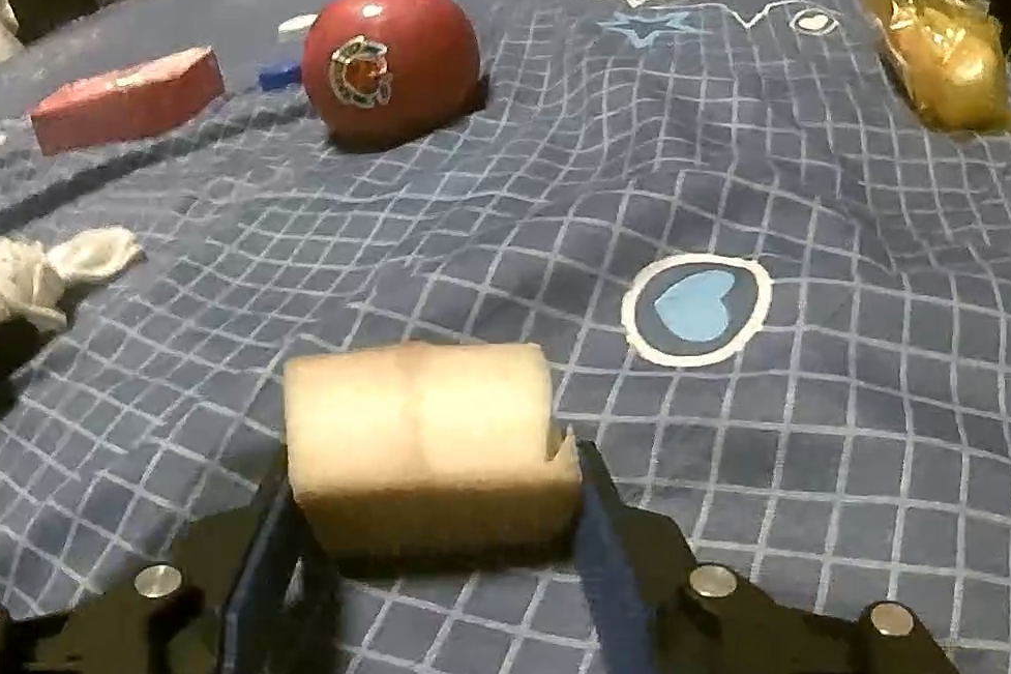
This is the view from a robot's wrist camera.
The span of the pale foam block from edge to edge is 0.048 metres.
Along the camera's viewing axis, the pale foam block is 0.101 metres out.
